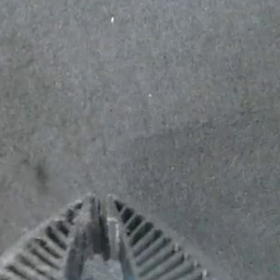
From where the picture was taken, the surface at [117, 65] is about 15 cm away.
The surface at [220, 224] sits 15 cm from the camera.
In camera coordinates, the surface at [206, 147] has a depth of 15 cm.
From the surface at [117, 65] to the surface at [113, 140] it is 3 cm.
